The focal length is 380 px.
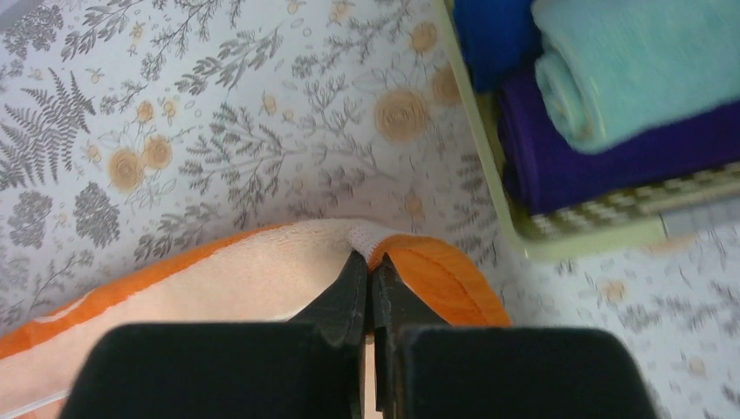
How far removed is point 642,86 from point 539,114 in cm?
5.2

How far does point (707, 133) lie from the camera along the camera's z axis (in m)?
0.172

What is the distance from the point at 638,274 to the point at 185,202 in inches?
13.89

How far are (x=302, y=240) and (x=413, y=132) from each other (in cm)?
13.5

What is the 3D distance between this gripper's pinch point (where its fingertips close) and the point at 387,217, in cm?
13.6

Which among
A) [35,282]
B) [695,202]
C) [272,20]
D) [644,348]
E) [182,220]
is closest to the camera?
[695,202]

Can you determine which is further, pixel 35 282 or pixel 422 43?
pixel 35 282

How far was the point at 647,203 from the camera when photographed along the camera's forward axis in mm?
182

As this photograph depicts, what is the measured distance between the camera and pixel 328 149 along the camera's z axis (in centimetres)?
29.2

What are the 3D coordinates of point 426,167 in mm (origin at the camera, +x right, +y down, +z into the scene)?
(38, -34, 273)

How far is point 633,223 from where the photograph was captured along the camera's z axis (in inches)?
6.55

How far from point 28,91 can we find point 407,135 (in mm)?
389

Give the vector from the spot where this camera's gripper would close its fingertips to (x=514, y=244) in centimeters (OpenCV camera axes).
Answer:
(6.8, -0.3, 3.0)

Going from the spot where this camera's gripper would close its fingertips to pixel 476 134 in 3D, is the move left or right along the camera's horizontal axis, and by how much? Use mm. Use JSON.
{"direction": "right", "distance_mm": 50}

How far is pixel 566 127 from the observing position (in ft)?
0.542

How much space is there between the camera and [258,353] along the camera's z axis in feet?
0.106

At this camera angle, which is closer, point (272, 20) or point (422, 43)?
point (422, 43)

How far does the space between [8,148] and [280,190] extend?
1.043ft

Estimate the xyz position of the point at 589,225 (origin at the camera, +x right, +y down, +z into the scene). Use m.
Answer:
(0.103, 0.005, 0.180)

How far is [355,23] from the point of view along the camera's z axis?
278 millimetres

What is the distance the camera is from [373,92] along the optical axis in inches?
10.98

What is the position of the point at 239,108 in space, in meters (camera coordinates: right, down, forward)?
(-0.110, -0.087, 0.311)

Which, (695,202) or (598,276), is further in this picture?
(598,276)

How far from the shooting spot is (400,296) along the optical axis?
9.6 cm

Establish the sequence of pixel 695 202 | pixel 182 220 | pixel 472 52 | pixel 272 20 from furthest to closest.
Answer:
pixel 182 220
pixel 272 20
pixel 472 52
pixel 695 202

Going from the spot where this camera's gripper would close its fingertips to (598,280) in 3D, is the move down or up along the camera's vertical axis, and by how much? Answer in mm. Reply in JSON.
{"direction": "down", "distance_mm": 27}

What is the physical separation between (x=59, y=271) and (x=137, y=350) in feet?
1.524
